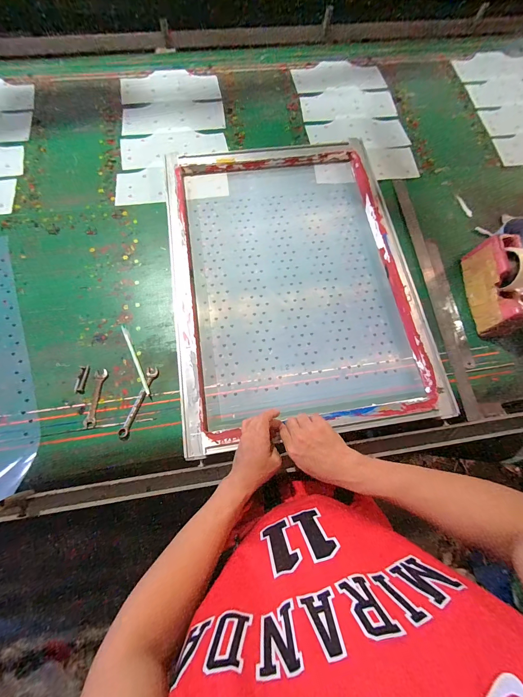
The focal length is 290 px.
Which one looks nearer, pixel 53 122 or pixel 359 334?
pixel 359 334

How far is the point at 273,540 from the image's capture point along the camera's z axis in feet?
1.229

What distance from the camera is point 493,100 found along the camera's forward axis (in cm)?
85.1

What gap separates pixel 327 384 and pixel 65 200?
2.522 feet

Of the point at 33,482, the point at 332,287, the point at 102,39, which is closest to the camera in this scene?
the point at 33,482

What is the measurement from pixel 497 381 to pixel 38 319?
3.233ft

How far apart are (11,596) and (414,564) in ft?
5.726

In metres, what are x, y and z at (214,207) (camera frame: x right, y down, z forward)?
(-0.118, -0.355, 0.724)

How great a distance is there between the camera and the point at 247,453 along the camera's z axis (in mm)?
469

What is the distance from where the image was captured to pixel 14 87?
2.648 feet

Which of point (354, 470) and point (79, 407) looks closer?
point (354, 470)

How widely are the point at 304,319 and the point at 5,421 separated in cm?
62.8

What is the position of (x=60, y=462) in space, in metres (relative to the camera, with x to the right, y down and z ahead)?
(-0.364, 0.207, 0.521)

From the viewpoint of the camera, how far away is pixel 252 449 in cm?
46.8

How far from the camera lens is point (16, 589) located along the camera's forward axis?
48.54 inches

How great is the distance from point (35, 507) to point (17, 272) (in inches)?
19.66

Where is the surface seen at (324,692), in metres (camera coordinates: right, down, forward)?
(0.043, 0.235, 0.196)

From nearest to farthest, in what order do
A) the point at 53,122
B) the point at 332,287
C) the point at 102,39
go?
the point at 332,287 < the point at 53,122 < the point at 102,39

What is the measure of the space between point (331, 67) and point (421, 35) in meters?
0.335

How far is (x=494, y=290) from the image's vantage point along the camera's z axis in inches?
23.58

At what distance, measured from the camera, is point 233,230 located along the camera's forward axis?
70.5cm

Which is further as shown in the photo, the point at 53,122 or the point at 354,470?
the point at 53,122

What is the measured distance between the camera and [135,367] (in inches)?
23.37
